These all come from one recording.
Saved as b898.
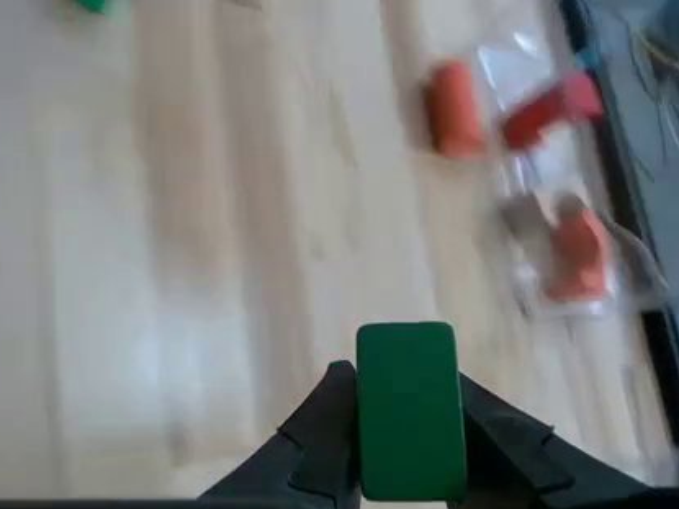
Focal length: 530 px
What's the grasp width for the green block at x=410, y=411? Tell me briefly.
That'd be about 15 millimeters.
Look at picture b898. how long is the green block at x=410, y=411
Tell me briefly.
My estimate is 26 millimeters.
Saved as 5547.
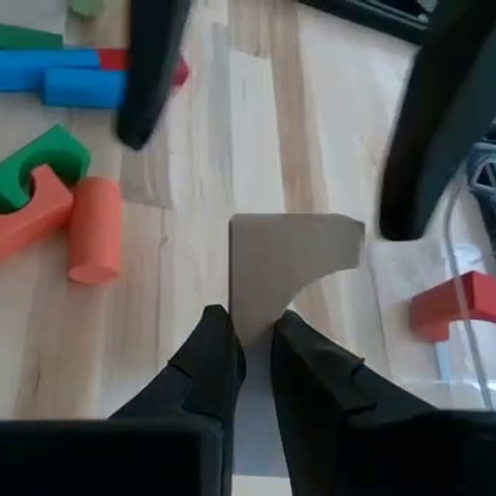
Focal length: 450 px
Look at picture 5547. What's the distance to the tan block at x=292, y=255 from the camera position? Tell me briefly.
It's roughly 105 millimeters from the lens.
